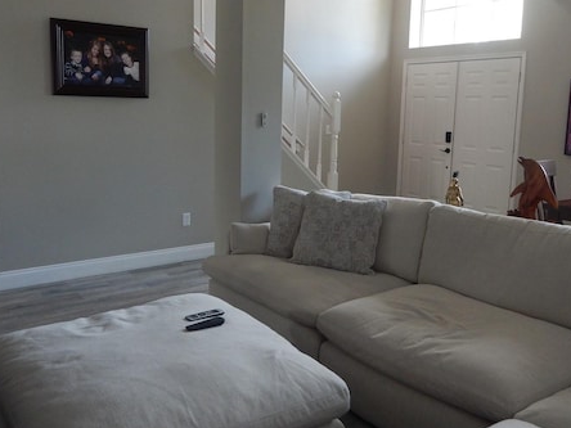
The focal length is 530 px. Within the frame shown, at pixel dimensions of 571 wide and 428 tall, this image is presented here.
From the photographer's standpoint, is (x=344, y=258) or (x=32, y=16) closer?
(x=344, y=258)

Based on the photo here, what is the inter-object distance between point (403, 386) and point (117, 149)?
9.84 ft

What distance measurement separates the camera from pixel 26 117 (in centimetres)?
372

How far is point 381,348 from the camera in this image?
2.10 meters

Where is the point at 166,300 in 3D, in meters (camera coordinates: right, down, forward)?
(-0.54, 0.39, 2.38)

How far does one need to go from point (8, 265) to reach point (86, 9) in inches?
77.9

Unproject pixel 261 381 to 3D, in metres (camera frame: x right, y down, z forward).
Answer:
(-0.08, 0.53, 1.70)

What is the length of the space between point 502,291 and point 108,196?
3028 mm

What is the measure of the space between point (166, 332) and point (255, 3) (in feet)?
7.86

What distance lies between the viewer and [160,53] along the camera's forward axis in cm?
423

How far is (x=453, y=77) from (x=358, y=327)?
4.83m

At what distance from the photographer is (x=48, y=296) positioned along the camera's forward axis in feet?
12.2

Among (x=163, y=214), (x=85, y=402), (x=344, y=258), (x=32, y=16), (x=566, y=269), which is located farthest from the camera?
(x=163, y=214)

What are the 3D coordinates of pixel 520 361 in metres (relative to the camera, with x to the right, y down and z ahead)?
(0.81, 0.51, 1.87)

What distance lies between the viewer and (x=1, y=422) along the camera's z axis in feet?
5.75

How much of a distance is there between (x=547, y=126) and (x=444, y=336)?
4273 millimetres

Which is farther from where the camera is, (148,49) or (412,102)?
(412,102)

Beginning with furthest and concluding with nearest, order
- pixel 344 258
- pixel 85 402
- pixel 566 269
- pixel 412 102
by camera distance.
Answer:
pixel 412 102
pixel 344 258
pixel 566 269
pixel 85 402

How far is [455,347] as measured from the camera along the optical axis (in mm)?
1974

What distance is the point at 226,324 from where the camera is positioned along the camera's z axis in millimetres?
2098

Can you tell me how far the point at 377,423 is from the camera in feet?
7.23

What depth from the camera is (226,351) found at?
1.84 m

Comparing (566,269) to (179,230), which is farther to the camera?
(179,230)
